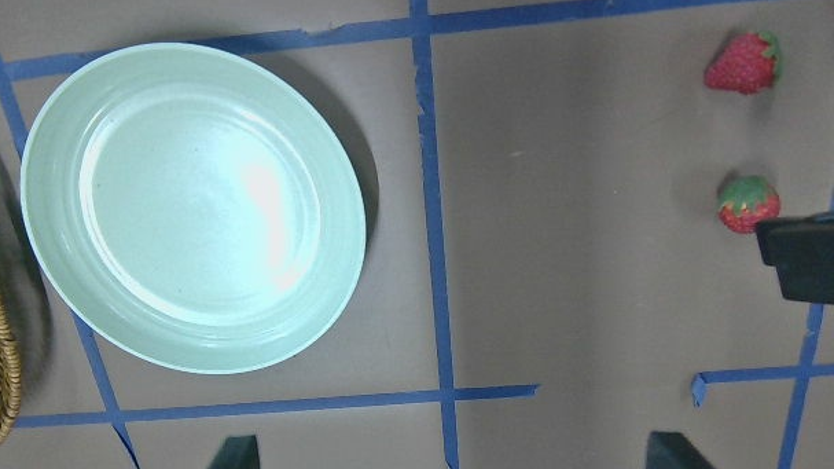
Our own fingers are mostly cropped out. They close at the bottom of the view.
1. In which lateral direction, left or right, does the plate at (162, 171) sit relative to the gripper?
left
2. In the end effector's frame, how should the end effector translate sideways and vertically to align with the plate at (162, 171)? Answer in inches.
left: 6.2 inches, up: 2.5 inches
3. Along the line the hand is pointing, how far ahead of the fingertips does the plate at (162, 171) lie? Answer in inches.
around 8.9 inches
